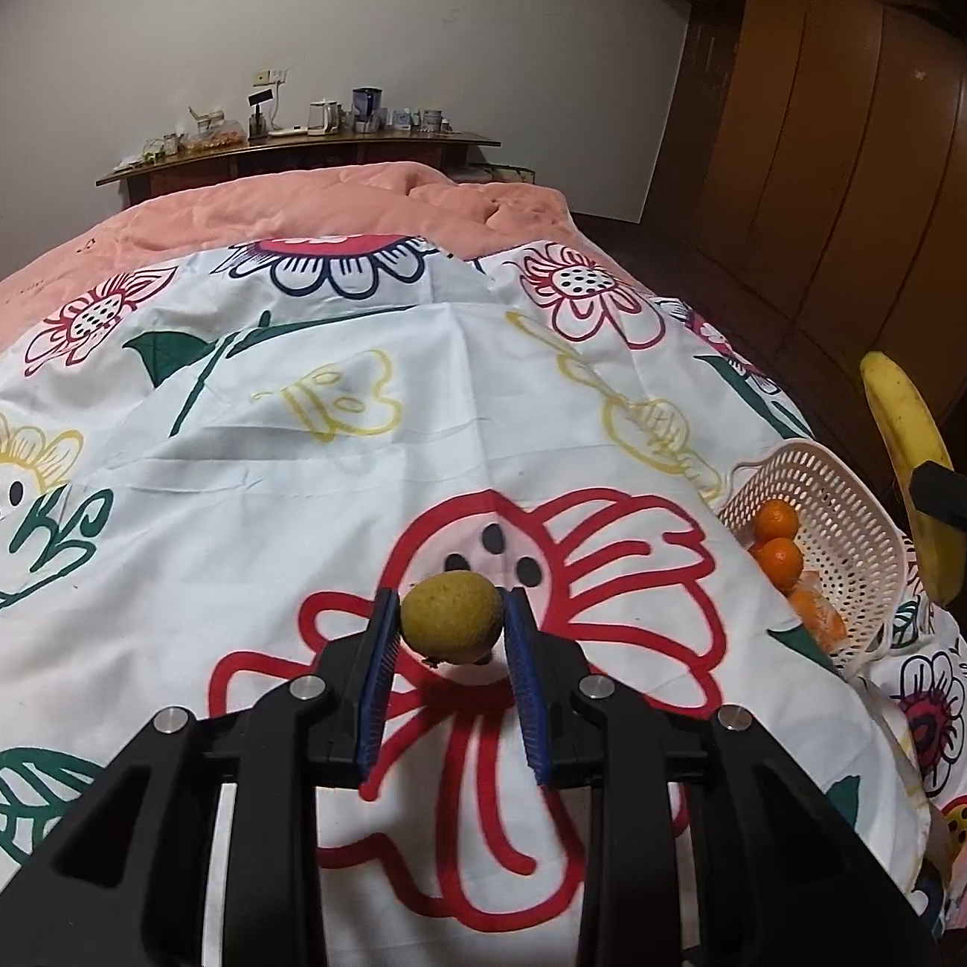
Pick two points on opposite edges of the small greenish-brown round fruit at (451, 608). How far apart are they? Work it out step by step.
Real size ≈ 2.5 cm
Edges: (451, 570), (451, 663)
Size in the image = 663 − 570 = 93 px
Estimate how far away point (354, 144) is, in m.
1.72
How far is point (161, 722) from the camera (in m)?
0.06
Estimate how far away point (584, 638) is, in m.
0.16
